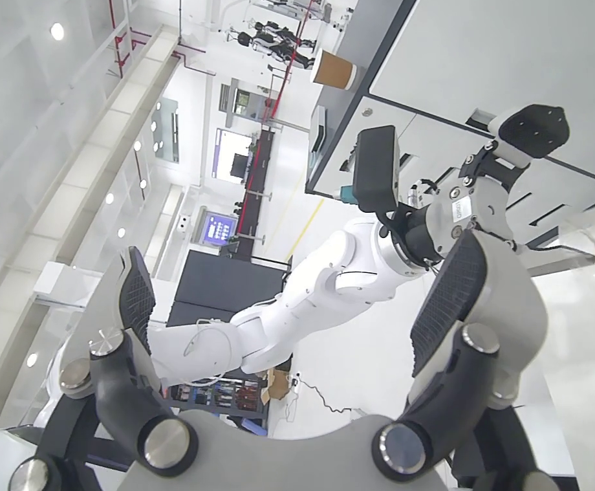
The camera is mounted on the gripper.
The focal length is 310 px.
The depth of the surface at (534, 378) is 801 mm.
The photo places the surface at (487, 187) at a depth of 270 mm.
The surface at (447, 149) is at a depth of 774 mm.
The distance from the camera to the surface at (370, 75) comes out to 624 mm.
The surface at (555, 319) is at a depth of 478 mm.
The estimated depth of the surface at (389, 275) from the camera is 362 mm.
